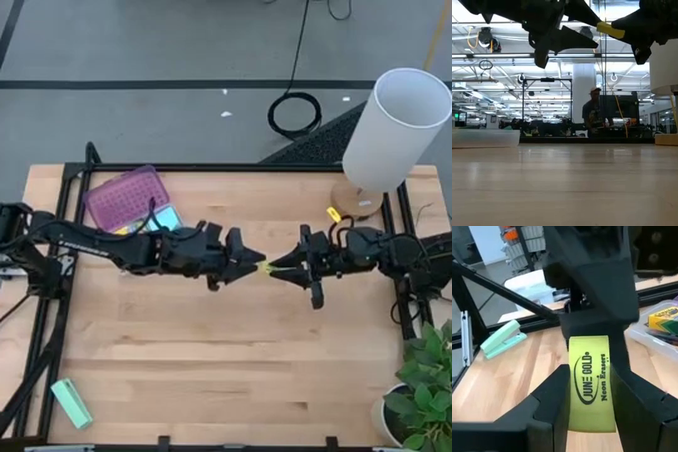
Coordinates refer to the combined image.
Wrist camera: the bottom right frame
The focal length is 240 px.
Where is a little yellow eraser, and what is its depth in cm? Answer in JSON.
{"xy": [588, 383], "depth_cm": 10.5}
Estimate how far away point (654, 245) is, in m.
0.185
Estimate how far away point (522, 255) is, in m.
2.596
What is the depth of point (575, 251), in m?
0.123
